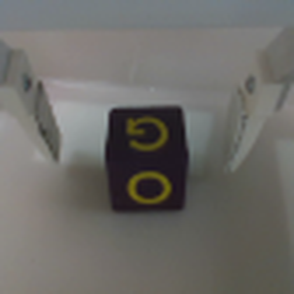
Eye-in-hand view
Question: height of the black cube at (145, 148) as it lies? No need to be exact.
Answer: around 0.04 metres

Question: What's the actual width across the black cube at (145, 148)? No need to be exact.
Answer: around 0.03 metres

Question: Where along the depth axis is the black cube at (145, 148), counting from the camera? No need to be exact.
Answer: around 0.16 metres

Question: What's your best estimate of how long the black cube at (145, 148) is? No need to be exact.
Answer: around 0.05 metres

